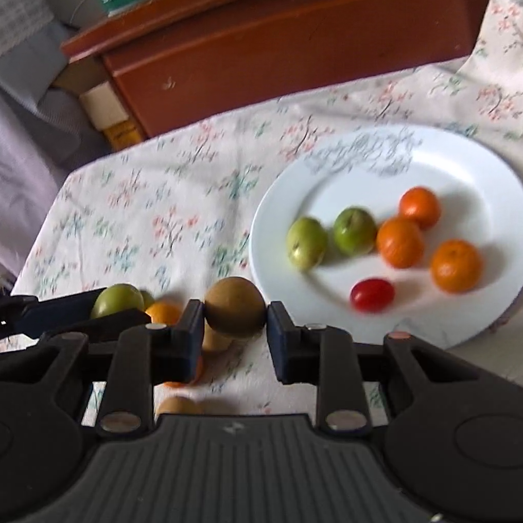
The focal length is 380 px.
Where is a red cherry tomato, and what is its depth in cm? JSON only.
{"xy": [370, 295], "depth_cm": 20.8}
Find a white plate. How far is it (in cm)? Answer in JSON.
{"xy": [367, 167], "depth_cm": 29.6}
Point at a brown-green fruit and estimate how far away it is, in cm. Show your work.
Location: (233, 301)
Edge pixels: (234, 277), (234, 338)
Size in pixels = 338 − 277 = 61 px
True size ≈ 2.3 cm
Distance = focal length × true size ÷ size in pixels = 380 × 2.3 ÷ 61 = 14.3 cm
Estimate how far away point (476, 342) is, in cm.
17.5
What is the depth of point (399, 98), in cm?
34.5
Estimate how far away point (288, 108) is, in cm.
38.6
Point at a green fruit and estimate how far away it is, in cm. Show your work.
Location: (308, 239)
Edge pixels: (307, 216), (307, 269)
Size in pixels = 269 − 216 = 53 px
True size ≈ 3.5 cm
Distance = focal length × true size ÷ size in pixels = 380 × 3.5 ÷ 53 = 25.1 cm
